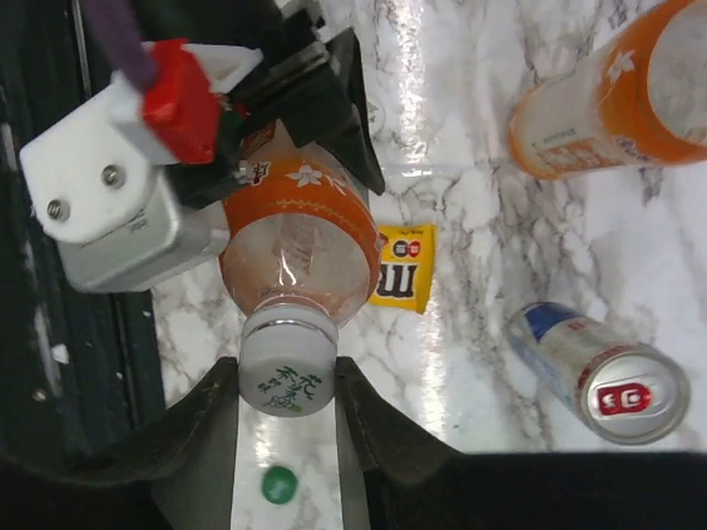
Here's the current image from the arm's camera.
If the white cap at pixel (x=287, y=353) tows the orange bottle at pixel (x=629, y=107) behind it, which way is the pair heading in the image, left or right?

left

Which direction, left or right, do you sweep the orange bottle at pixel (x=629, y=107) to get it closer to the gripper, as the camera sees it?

left

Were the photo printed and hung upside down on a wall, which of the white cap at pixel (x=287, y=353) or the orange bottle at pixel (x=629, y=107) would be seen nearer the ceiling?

the white cap

